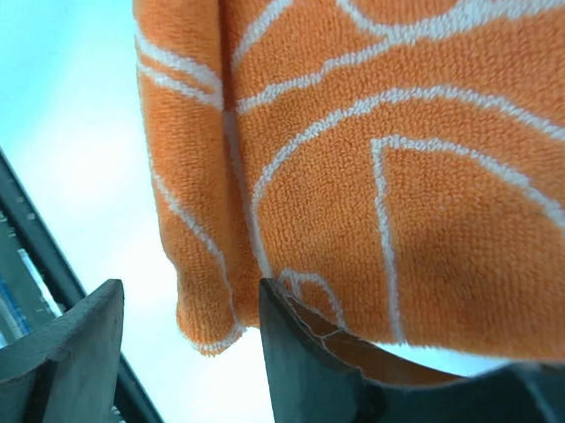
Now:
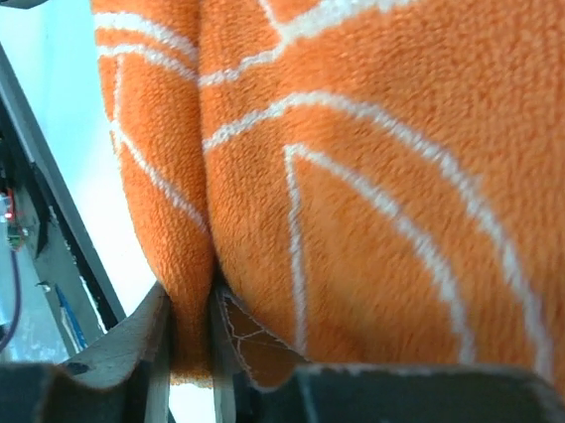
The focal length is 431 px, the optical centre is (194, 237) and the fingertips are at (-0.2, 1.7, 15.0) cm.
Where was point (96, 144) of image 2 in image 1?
[55, 110]
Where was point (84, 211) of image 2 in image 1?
[31, 186]
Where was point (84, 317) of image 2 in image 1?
[23, 291]
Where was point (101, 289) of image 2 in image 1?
[47, 263]
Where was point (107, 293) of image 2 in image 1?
[55, 267]
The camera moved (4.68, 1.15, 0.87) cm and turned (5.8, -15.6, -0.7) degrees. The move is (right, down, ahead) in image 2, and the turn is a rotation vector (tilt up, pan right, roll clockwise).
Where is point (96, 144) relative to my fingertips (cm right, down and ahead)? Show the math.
Match in image 1: (55, 110)
Lens distortion: small
Without the rotation = (55, 110) rotated by (-5.8, 15.6, 0.7) degrees = (180, 160)
Disparity in x = 180 - 96 = 84 px
Pixels from centre = 180 - 194 = -14 px
Depth = (focal length × move right - pixels from centre × move ahead) / disparity = (431 × 4.68 - (-14) × 0.87) / 84 = (2017.08 - (-12.18)) / 84 = 2029.26 / 84 = 24.2 cm
Right of the camera = (x - centre x) × depth / focal length = (96 - 194) × 24.2 / 431 = -5.5 cm
Down from the camera = (y - centre y) × depth / focal length = (144 - 237) × 24.2 / 431 = -5.2 cm
From the fingertips = (right, down, depth) - fingertips = (-5.5, -5.2, 24.2) - (-0.2, 1.7, 15.0) = (-5.3, -6.9, 9.2) cm
Between the fingers? no
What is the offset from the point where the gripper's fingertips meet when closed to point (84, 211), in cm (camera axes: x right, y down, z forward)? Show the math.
Match in image 1: (31, 186)
Lens distortion: small
Without the rotation = (31, 186) rotated by (-5.8, 15.6, 0.7) degrees = (156, 231)
Disparity in x = 156 - 84 = 72 px
Pixels from centre = 156 - 194 = -38 px
Depth = (focal length × move right - pixels from centre × move ahead) / disparity = (431 × 4.68 - (-38) × 0.87) / 72 = (2017.08 - (-33.06)) / 72 = 2050.14 / 72 = 28.5 cm
Right of the camera = (x - centre x) × depth / focal length = (84 - 194) × 28.5 / 431 = -7.3 cm
Down from the camera = (y - centre y) × depth / focal length = (211 - 237) × 28.5 / 431 = -1.7 cm
From the fingertips = (right, down, depth) - fingertips = (-7.3, -1.7, 28.5) - (-0.2, 1.7, 15.0) = (-7.1, -3.4, 13.5) cm
Between the fingers? no
